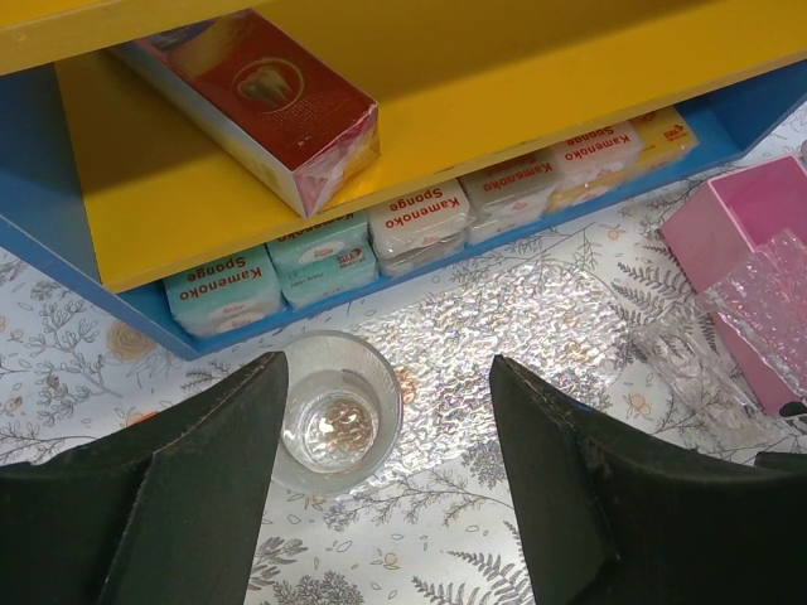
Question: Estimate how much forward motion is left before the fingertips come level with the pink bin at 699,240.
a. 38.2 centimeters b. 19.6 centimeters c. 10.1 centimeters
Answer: b. 19.6 centimeters

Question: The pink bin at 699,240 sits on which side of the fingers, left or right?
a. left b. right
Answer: b. right

